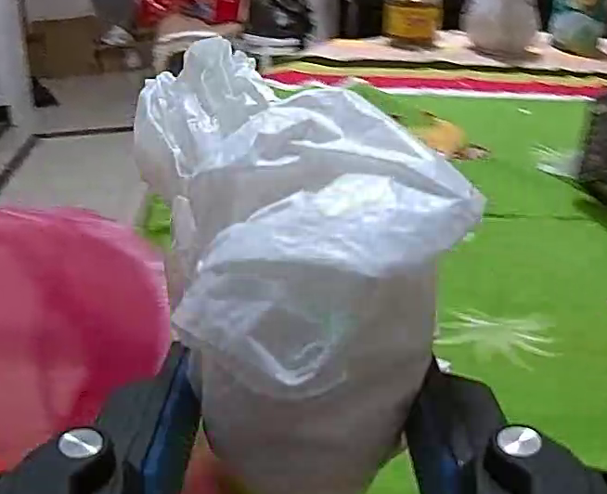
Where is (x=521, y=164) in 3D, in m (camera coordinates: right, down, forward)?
(0.193, -0.070, 0.477)

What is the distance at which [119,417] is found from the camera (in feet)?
0.291

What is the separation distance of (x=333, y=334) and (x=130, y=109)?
10.603ft

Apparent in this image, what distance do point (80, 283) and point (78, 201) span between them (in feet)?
6.456

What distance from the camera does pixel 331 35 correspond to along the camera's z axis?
2693mm

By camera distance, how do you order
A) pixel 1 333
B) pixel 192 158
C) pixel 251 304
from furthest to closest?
pixel 1 333, pixel 192 158, pixel 251 304

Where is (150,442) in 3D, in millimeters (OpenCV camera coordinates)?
(-23, 31, 83)

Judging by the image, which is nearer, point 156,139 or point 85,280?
point 156,139

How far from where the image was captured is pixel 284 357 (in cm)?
8.9

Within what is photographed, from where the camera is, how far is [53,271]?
1.038 feet

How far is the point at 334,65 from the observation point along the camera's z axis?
77.0 centimetres

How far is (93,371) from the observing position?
0.343m

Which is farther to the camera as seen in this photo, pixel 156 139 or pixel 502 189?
pixel 502 189

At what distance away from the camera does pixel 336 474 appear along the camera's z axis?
10.4 cm

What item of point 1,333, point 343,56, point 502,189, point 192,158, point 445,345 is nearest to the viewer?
point 192,158

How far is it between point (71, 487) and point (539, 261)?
0.331 meters

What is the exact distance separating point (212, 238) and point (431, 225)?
0.039 metres

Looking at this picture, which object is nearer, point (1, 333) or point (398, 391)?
point (398, 391)

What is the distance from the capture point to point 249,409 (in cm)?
9.5

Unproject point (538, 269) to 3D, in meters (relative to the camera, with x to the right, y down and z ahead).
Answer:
(0.147, 0.016, 0.338)

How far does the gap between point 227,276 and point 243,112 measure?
41 mm

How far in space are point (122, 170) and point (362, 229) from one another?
242.5 cm

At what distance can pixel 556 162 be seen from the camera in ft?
1.573
